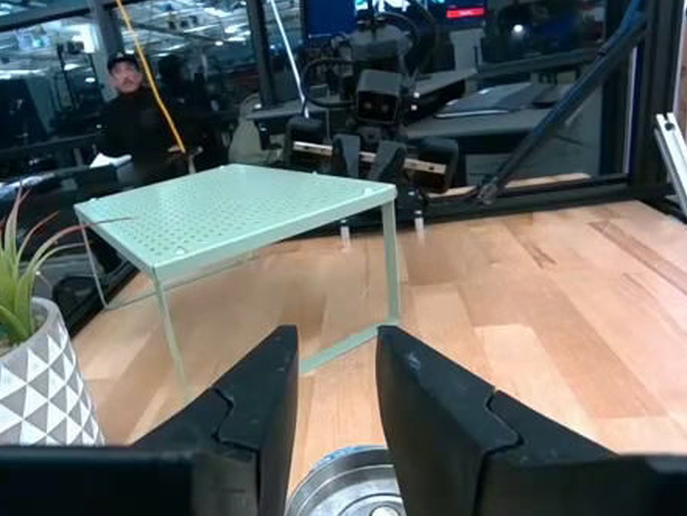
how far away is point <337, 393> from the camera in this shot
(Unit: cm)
39.8 cm.

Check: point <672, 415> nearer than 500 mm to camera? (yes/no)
Yes.

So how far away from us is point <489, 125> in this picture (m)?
1.051 m.

